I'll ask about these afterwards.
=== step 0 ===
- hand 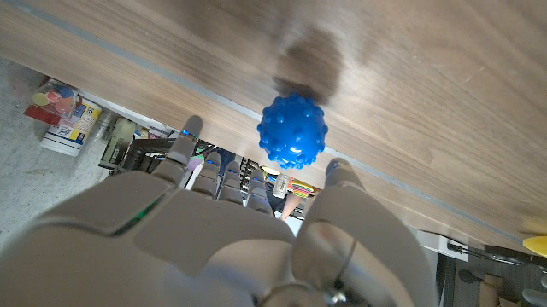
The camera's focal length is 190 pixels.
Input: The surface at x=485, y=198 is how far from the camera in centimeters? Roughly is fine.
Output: Approx. 24 centimetres
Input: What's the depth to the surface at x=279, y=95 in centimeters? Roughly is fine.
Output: Approx. 18 centimetres
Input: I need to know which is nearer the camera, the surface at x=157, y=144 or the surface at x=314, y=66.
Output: The surface at x=314, y=66
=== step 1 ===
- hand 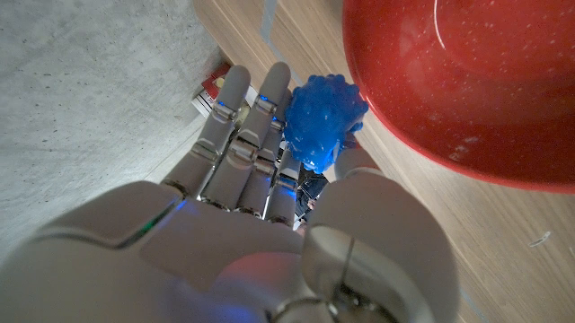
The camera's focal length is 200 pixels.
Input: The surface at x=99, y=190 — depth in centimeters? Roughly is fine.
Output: Approx. 98 centimetres
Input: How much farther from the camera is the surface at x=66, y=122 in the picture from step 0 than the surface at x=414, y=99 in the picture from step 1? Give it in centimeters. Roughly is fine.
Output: 54 centimetres
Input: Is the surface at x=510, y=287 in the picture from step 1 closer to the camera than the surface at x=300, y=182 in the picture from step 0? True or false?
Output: True
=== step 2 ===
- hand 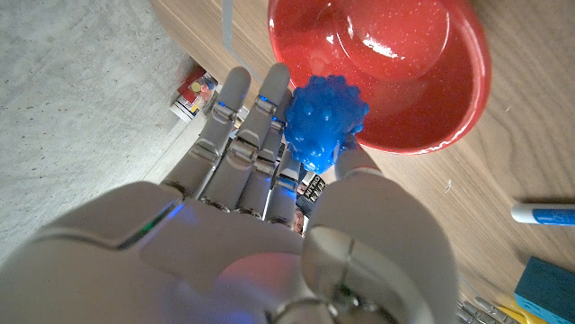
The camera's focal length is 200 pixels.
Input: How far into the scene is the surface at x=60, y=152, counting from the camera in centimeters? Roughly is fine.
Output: Approx. 55 centimetres
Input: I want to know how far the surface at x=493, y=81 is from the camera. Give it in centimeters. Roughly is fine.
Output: Approx. 14 centimetres
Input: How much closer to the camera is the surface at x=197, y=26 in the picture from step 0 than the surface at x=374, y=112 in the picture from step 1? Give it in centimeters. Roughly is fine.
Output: 4 centimetres
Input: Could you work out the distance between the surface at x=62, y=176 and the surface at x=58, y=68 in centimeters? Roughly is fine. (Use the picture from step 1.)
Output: Approx. 45 centimetres
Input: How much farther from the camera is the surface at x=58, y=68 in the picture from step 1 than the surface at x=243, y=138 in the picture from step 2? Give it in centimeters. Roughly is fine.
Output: 27 centimetres
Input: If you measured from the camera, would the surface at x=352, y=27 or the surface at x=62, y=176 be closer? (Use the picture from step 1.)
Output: The surface at x=352, y=27
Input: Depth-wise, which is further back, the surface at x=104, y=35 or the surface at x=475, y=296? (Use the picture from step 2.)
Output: The surface at x=475, y=296
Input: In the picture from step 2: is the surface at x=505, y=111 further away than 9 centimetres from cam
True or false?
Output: True
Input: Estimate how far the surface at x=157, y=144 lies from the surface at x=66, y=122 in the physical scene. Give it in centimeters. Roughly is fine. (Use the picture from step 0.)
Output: Approx. 47 centimetres
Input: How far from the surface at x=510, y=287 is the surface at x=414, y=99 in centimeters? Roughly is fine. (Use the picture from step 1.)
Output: Approx. 33 centimetres
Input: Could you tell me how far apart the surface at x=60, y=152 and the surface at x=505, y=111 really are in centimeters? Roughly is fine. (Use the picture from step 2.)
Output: Approx. 89 centimetres
